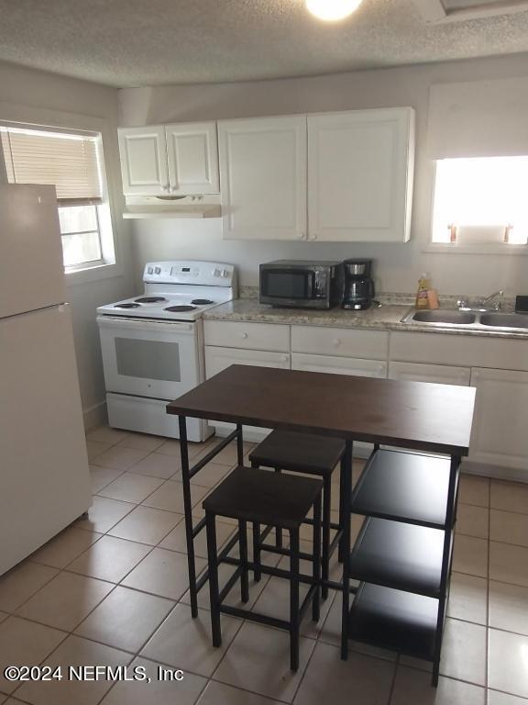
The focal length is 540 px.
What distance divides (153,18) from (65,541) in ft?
7.85

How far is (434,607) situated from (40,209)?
7.50 ft

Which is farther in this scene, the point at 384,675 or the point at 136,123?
the point at 136,123

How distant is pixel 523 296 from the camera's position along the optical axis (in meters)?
3.20

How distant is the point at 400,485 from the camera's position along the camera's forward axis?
1.93 m

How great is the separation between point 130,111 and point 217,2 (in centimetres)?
199

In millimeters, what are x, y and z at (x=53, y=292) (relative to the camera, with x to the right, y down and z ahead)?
(-959, -274, 2477)

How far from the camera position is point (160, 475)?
3229mm

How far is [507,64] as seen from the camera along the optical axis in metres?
3.01

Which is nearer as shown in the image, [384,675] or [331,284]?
[384,675]

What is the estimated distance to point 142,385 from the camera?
3.65 metres

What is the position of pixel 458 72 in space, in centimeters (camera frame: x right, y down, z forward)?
(112, -160, 312)

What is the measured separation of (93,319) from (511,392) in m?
2.75

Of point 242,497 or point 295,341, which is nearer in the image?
point 242,497

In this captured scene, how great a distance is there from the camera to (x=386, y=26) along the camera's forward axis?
2.41 m

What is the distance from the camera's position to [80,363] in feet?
12.4

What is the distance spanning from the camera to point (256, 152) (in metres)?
3.32

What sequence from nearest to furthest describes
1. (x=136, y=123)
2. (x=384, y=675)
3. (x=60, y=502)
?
1. (x=384, y=675)
2. (x=60, y=502)
3. (x=136, y=123)

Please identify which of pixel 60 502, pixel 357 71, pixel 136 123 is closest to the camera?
pixel 60 502

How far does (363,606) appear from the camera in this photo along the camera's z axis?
2072mm

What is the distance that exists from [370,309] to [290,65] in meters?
1.50

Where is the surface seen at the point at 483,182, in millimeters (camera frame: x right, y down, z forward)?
(1323, -1025, 3275)

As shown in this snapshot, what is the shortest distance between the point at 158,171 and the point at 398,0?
1944 millimetres
